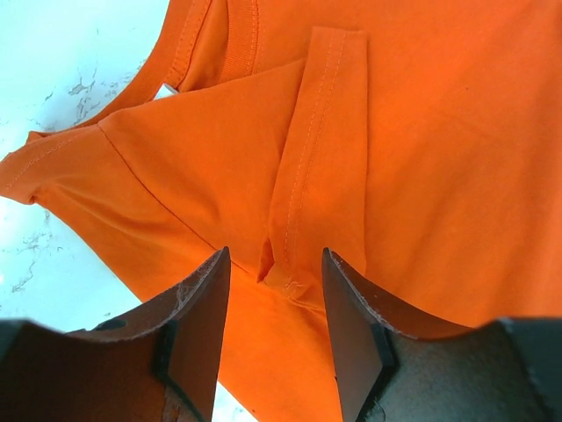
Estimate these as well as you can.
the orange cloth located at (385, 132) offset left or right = 6.3cm right
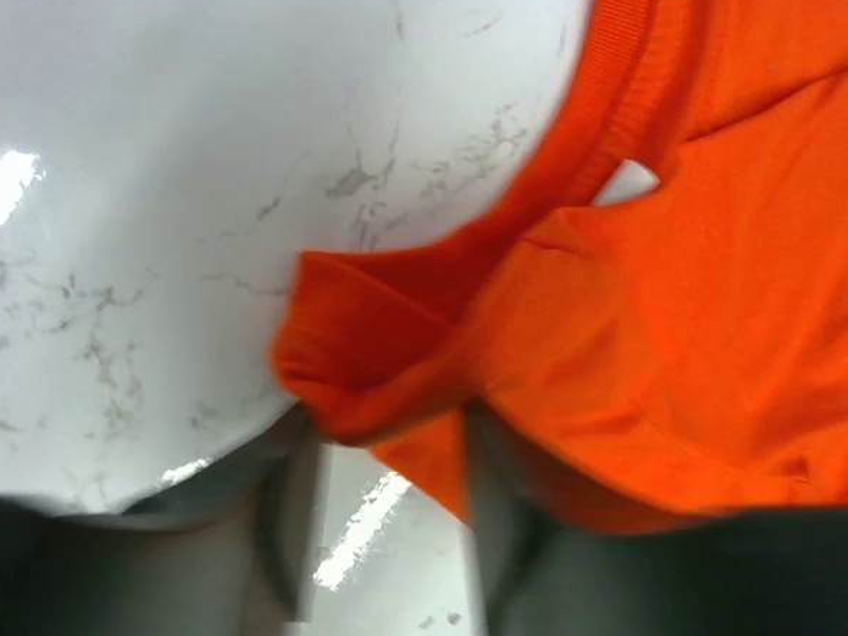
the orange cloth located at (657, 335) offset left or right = 9.7cm right
